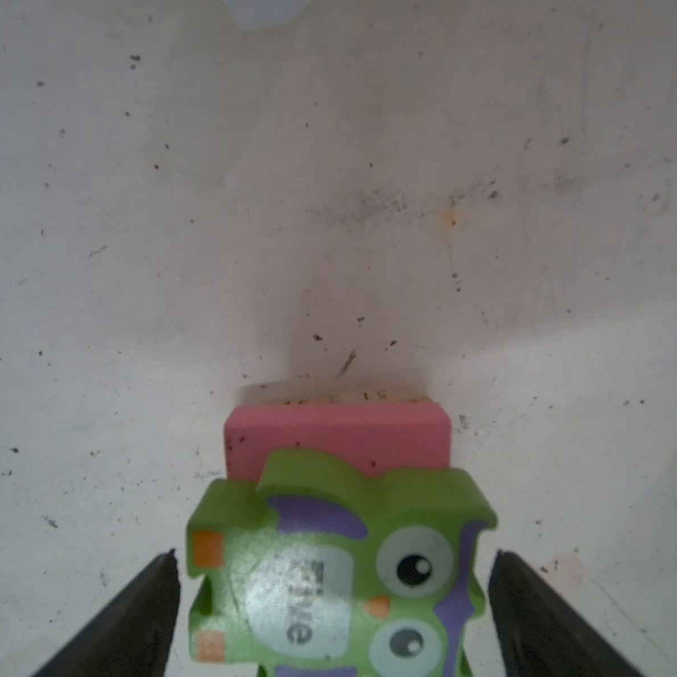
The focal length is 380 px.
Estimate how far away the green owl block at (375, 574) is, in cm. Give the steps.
True size ≈ 6.8 cm
Edges: (188, 549), (480, 588)
Size in pixels = √((480 - 188)² + (588 - 549)²) = 295 px
Distance from the camera = focal length × true size / size in pixels = 380 × 6.8 / 295 = 8.8 cm
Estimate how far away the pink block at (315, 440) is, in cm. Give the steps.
True size ≈ 6.0 cm
Edges: (225, 444), (450, 435)
Size in pixels = √((450 - 225)² + (444 - 435)²) = 225 px
Distance from the camera = focal length × true size / size in pixels = 380 × 6.0 / 225 = 10.1 cm
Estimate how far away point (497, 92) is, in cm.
12.3
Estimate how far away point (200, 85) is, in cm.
12.2
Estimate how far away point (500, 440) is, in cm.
14.7
